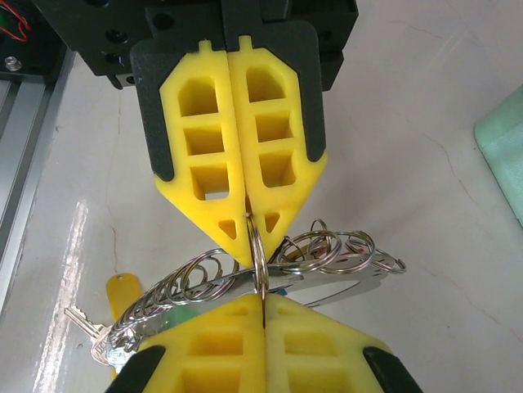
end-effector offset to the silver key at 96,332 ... Left 11.8 cm; down 11.5 cm; forward 8.8 cm
